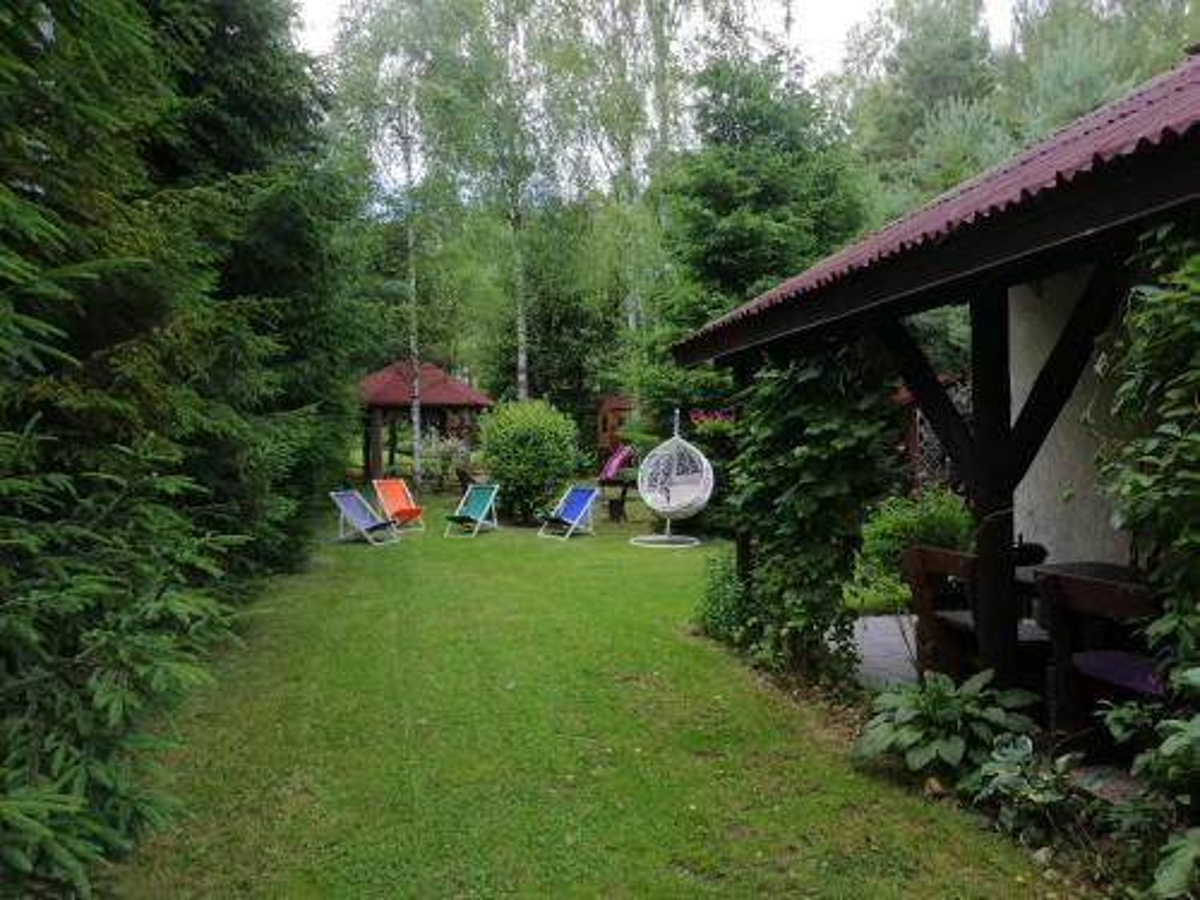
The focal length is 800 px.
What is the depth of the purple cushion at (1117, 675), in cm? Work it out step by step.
Edge pixels: (1072, 655), (1162, 681)
Real size: about 37.5 cm
Apparent size = sqrt((1162 - 1072)^2 + (681 - 655)^2) = 94 px
Distance = focal length * real size / apparent size = 800 * 37.5 / 94 = 319.1 cm
